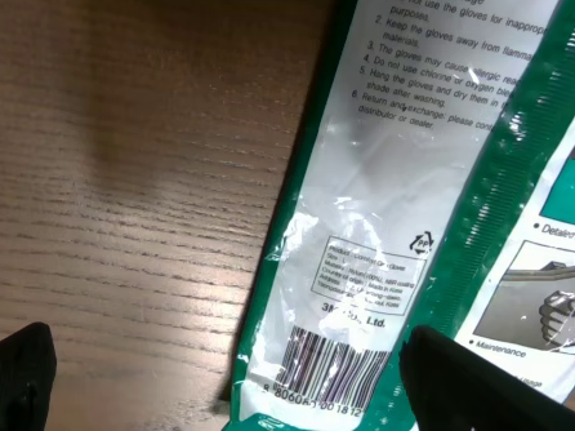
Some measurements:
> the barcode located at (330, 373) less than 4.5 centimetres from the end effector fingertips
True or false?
False.
